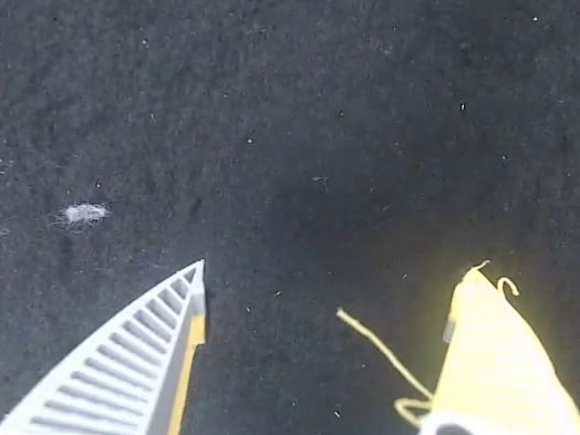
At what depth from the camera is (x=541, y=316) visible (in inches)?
8.15

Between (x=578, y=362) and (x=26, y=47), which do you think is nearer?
(x=26, y=47)

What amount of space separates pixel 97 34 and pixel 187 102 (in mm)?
38

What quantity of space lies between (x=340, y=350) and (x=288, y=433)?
3.7 cm

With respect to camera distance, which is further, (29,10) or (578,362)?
(578,362)

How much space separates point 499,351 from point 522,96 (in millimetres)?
131

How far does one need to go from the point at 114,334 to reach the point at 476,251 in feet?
0.480

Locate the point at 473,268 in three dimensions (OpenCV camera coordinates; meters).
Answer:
(0.071, 0.020, 0.200)

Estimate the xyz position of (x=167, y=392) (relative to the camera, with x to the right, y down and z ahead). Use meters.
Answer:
(-0.023, 0.033, 0.095)

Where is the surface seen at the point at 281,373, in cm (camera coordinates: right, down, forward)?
(-0.3, 5.9, 19.2)

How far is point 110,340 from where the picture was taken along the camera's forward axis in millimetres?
100

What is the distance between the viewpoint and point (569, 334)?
0.689ft

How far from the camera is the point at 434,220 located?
196mm

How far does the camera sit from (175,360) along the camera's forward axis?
102 millimetres

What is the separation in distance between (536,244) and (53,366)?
7.36 inches

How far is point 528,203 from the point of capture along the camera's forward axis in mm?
202

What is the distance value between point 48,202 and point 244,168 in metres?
0.069

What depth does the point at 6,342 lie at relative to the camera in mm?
173

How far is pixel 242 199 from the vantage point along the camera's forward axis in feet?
0.597

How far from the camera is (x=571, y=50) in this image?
20.0cm
